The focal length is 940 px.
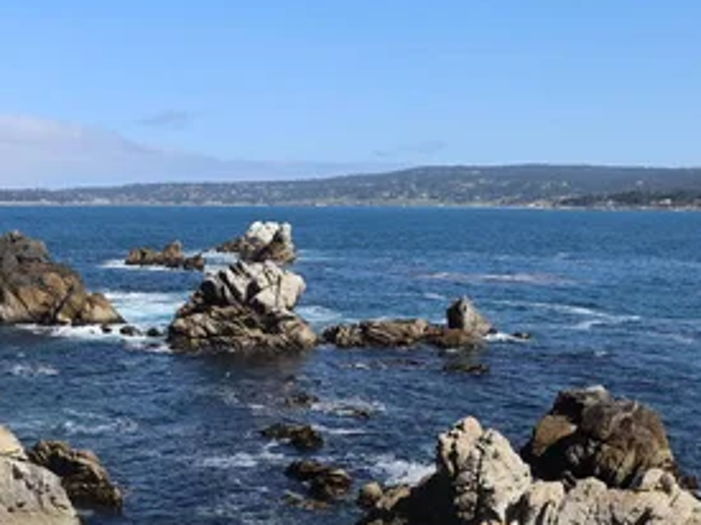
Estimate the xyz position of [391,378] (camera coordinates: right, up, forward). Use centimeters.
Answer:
(226, -695, 5692)

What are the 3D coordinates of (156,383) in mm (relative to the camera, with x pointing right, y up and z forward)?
(-11179, -7013, 53174)

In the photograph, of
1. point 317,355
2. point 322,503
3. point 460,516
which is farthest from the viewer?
point 317,355

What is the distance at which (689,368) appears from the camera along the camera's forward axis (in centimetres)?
6068

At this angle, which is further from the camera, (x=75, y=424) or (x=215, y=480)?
(x=75, y=424)

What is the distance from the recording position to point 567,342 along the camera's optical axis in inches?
2705

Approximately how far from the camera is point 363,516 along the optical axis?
3356 centimetres

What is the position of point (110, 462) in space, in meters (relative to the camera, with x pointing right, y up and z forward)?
(-10.09, -8.46, 38.60)

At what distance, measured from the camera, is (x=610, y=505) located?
2554 centimetres

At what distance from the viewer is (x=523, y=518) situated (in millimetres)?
28003

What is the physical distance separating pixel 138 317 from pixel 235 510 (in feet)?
146

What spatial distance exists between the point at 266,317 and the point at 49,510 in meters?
37.0

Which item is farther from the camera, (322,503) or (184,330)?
(184,330)

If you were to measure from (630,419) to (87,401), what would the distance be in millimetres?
26607

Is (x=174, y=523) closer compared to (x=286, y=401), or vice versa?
(x=174, y=523)

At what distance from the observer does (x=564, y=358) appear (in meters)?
63.3

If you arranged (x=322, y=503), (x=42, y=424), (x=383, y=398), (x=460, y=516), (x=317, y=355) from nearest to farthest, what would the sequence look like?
(x=460, y=516) < (x=322, y=503) < (x=42, y=424) < (x=383, y=398) < (x=317, y=355)

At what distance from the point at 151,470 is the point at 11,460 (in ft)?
26.9

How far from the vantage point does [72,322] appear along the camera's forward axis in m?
70.0

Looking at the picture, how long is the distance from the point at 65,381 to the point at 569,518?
3432cm

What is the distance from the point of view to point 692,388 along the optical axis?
55277 millimetres

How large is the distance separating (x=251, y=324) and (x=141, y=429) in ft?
73.9

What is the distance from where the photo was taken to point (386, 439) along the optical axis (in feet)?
144
